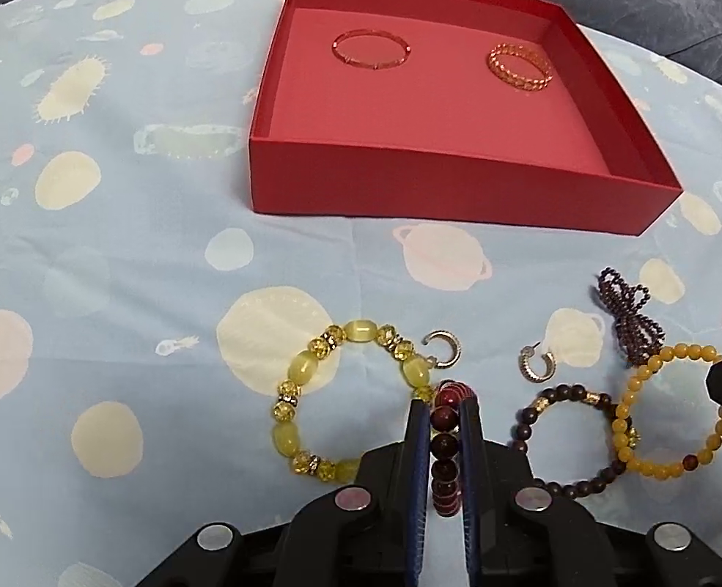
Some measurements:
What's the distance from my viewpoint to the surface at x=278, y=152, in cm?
18.6cm

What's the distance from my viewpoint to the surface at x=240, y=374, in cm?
18.3cm

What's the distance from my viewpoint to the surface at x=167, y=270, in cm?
20.1cm

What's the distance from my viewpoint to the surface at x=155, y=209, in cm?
21.6cm

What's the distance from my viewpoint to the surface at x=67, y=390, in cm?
16.7cm

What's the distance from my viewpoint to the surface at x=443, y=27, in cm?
34.5cm

